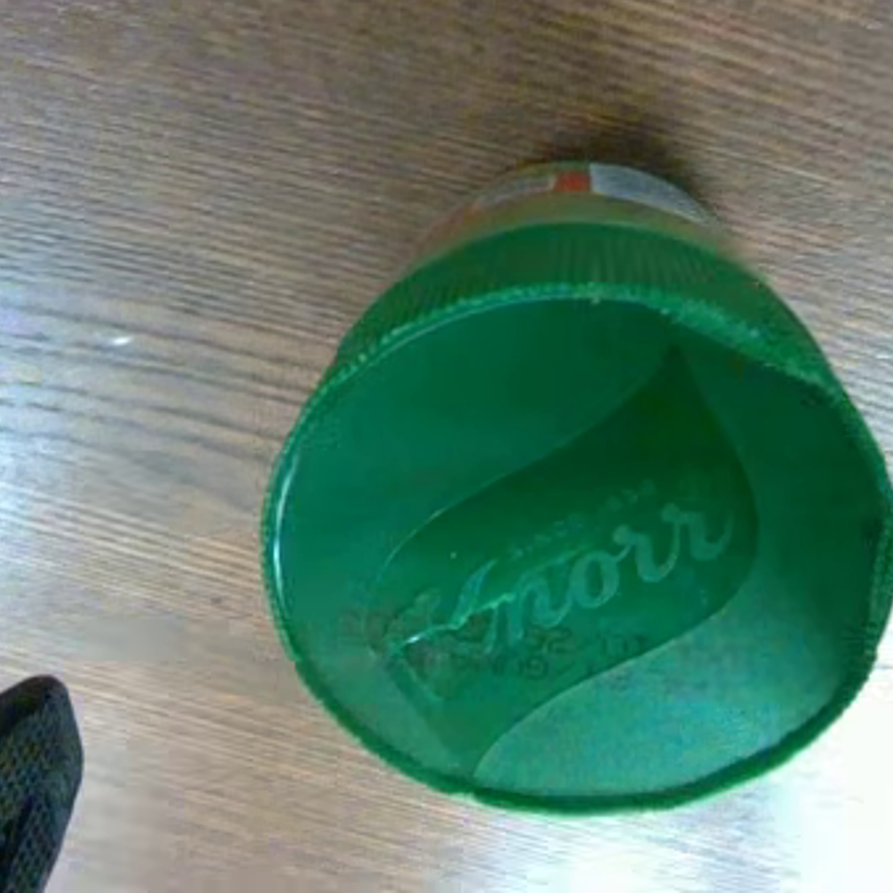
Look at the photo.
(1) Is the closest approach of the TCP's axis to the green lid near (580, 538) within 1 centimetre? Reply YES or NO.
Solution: NO
